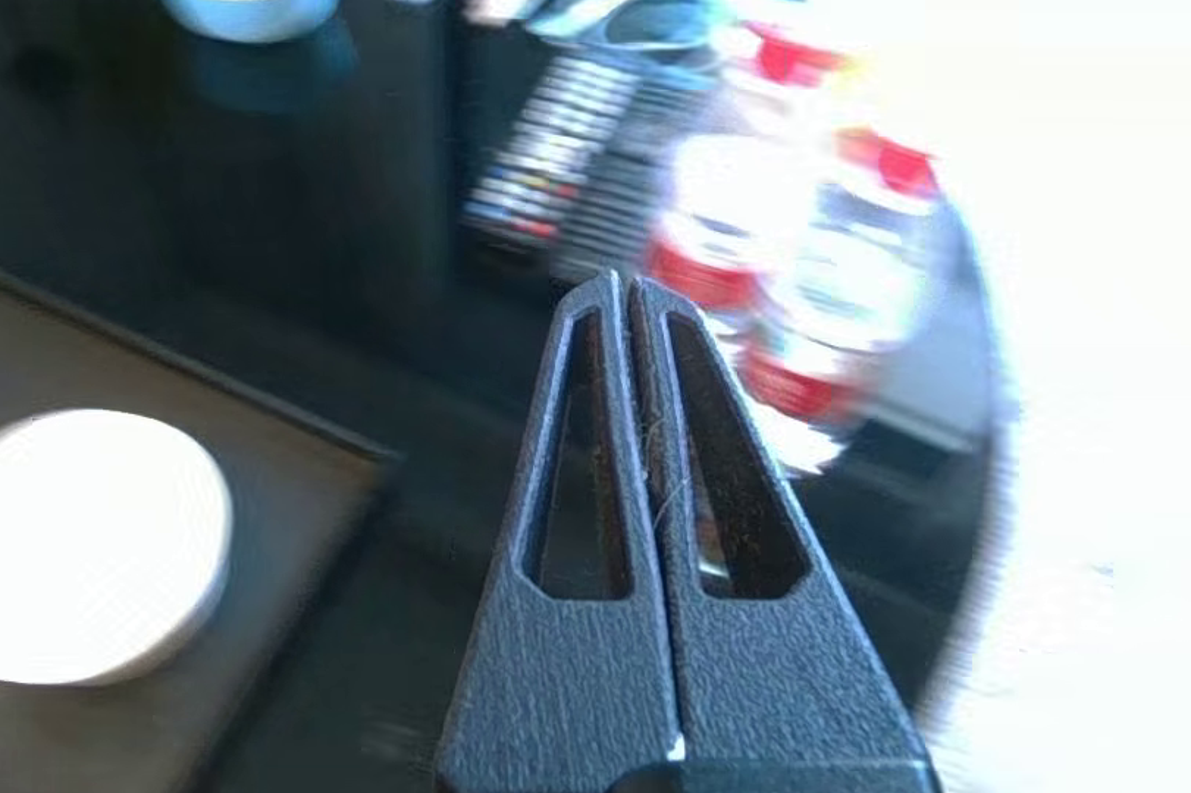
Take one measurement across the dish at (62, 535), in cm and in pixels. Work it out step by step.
Physical span ≈ 12.4 cm
Edges: (58, 684), (66, 410)
Span in the image = sqrt((66 - 58)^2 + (684 - 410)^2) = 274 px
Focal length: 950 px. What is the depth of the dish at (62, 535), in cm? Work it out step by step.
Distance from the camera = focal length * physical span / span in the image = 950 * 12.4 / 274 = 43.0 cm
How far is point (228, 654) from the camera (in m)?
0.42
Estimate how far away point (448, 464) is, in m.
0.49
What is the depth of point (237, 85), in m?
0.65
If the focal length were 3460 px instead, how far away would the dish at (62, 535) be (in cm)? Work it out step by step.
Distance from the camera = focal length * physical span / span in the image = 3460 * 12.4 / 274 = 156.6 cm
